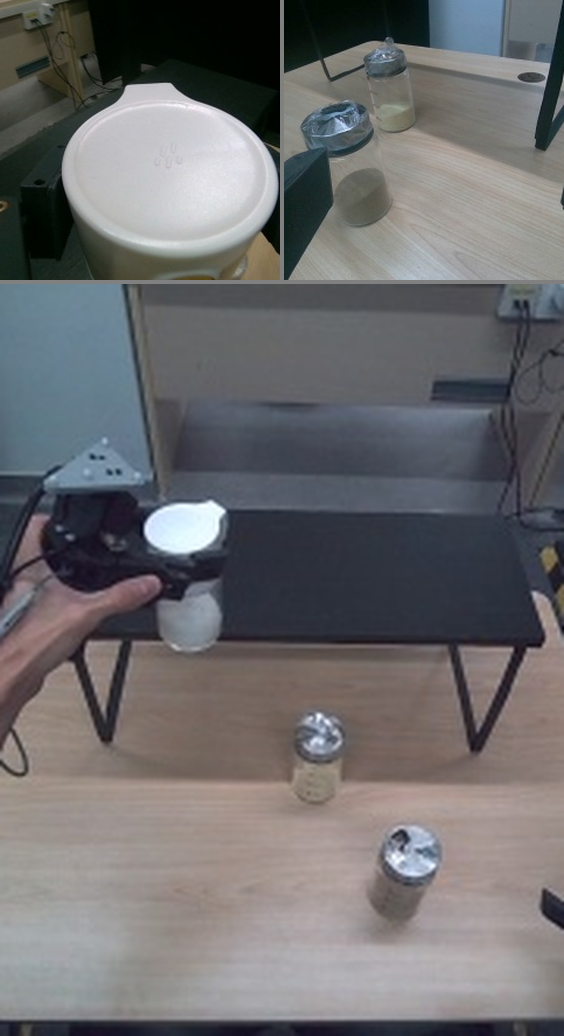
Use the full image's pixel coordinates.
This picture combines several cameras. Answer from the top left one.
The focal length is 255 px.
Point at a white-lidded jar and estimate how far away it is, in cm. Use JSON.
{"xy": [169, 193], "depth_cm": 7.0}
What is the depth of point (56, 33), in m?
1.582
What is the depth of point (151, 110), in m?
0.094
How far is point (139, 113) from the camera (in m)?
0.093
